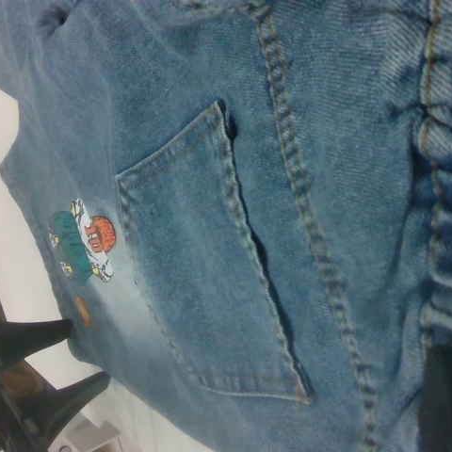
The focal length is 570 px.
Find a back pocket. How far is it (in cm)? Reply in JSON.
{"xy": [201, 278], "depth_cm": 26.3}
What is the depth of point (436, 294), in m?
0.138
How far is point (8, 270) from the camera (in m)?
0.745
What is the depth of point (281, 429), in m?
0.238
